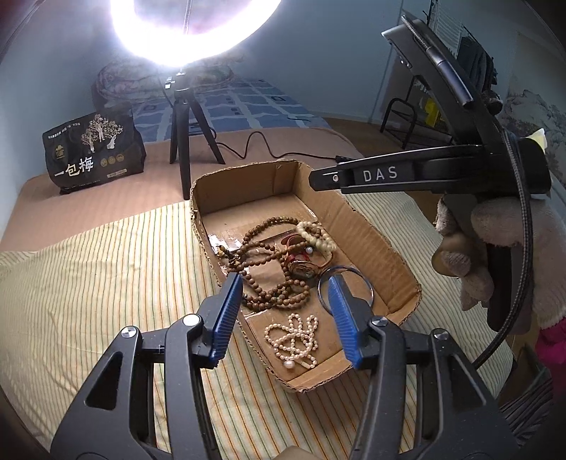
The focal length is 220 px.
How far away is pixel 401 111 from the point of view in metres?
1.693

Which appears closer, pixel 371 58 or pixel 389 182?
pixel 389 182

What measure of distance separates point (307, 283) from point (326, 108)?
1811 mm

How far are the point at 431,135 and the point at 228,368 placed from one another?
9.249 ft

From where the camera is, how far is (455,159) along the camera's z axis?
68 millimetres

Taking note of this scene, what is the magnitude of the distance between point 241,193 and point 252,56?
141.9 centimetres

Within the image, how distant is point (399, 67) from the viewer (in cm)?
145.4

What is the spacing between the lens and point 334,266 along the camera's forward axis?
258 millimetres

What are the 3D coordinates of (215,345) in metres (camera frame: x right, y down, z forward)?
(-0.025, 0.045, 0.069)

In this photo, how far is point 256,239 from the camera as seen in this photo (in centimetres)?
27.5

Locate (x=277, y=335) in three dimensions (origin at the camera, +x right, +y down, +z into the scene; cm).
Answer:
(-0.6, 11.0, 19.3)

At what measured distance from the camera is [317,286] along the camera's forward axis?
0.783ft

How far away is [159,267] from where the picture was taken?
232mm

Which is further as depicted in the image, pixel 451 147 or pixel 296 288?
pixel 296 288

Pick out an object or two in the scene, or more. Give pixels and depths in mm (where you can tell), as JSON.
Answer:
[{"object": "shallow cardboard box", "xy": [357, 216], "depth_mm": 254}, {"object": "pearl necklace", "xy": [294, 340]}, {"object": "cream bead bracelet", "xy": [315, 235]}]

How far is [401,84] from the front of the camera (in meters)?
1.593

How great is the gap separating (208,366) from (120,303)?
0.206 m

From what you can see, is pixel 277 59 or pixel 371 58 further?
pixel 371 58
